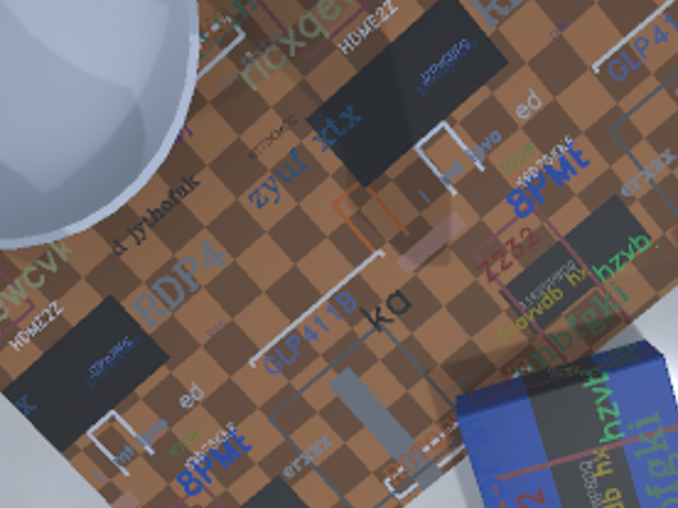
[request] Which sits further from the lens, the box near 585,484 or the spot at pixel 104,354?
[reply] the spot at pixel 104,354
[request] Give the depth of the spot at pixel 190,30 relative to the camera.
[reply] approximately 249 millimetres
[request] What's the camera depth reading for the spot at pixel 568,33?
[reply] approximately 263 millimetres
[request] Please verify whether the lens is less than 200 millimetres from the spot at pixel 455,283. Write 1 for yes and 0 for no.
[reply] 0
